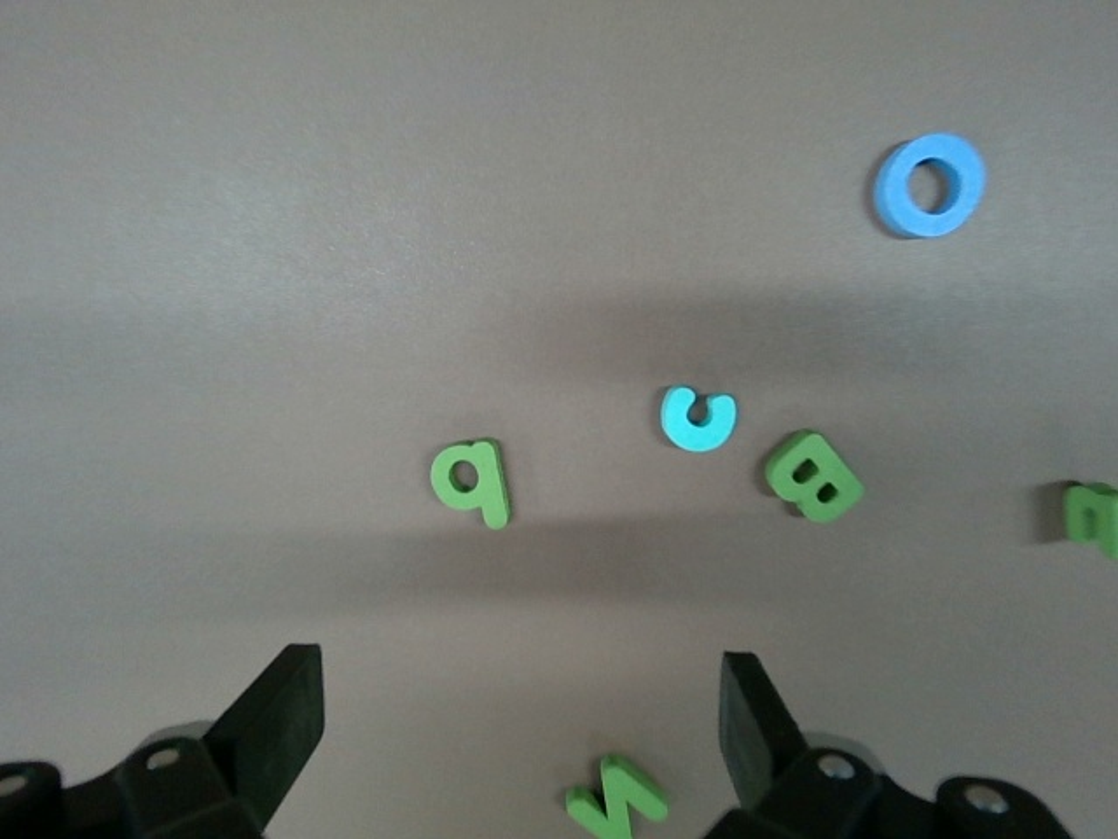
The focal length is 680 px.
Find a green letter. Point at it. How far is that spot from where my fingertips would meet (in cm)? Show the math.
Where the fingertips would meet: pixel (522, 683), depth ≈ 16.4 cm
Green letter: pixel (486, 497), depth ≈ 24.0 cm
Ahead = object depth - fingertip depth = 24.0 - 16.4 = 7.6 cm
Right of the fingertips ≈ -1.7 cm
Down from the fingertips ≈ -3.7 cm
Distance = √(ahead² + right² + down²) = √(7.6² + (-1.7)² + (-3.7)²) = 8.6 cm
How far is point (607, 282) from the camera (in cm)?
23.3
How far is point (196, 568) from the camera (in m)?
0.251
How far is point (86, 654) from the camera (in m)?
0.257
